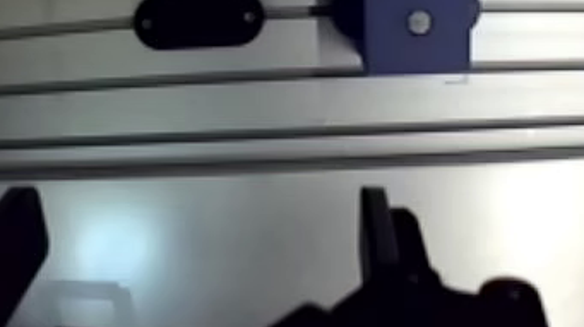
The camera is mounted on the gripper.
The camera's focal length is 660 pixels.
The surface at <154, 151> lies at roughly 55.5 centimetres from the camera.
The scene depth at the surface at <139, 209> is 56.2 centimetres.
The distance between the lens and the surface at <113, 79> is 53.9 centimetres.
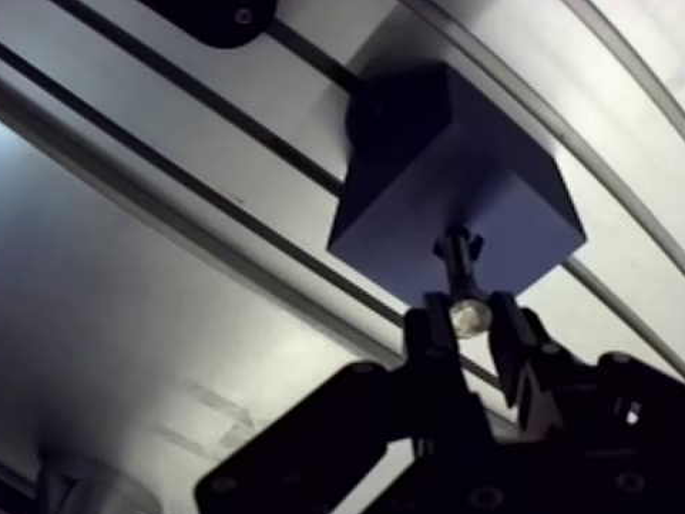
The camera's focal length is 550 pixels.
The surface at <346, 96> lies at roughly 25.1 centimetres from the camera.
The scene depth at the surface at <614, 338> is 32.1 centimetres.
The distance between the lens and the surface at <627, 207> is 26.9 centimetres.
